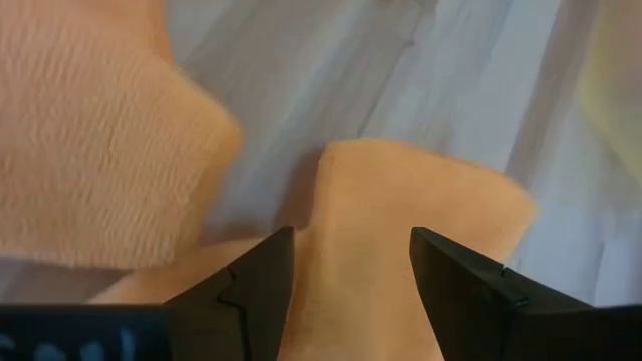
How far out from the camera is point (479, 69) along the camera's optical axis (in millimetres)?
199

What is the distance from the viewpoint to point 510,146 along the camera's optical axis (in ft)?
0.68

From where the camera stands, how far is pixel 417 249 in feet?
0.33

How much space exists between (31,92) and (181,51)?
2.01 inches

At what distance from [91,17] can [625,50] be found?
387 millimetres

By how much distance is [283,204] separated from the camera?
13.4 centimetres

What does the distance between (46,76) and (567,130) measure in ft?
0.98

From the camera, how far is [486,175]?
0.16 meters

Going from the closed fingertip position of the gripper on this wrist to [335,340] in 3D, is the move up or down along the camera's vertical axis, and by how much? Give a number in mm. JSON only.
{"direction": "down", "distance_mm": 41}

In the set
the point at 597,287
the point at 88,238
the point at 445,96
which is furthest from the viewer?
the point at 597,287

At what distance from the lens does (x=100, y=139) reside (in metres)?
0.09

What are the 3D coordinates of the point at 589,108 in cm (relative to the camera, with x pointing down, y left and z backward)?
(-5.8, -21.0, -25.3)

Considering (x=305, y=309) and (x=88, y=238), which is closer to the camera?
(x=88, y=238)

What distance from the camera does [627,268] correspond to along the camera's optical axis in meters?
0.27

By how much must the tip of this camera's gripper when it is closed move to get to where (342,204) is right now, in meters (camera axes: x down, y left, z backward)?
(-0.010, 0.002, -0.022)

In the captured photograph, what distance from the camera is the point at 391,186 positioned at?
0.458 feet

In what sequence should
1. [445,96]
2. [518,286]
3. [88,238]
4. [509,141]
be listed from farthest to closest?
[509,141]
[445,96]
[88,238]
[518,286]

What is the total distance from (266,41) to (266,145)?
0.04m

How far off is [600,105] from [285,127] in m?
0.27

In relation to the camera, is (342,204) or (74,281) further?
(342,204)

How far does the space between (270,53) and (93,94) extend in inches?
2.78

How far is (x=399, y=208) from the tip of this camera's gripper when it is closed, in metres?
0.04

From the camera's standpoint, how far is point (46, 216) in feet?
0.28

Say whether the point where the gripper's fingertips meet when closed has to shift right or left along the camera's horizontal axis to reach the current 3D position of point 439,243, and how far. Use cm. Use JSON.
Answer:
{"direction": "right", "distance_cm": 2.2}

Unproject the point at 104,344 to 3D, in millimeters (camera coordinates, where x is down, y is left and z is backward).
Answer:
(18, 25, -36)

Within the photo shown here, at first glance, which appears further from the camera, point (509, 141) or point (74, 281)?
point (509, 141)

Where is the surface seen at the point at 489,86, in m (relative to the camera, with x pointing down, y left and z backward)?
(-0.060, -0.104, -0.202)
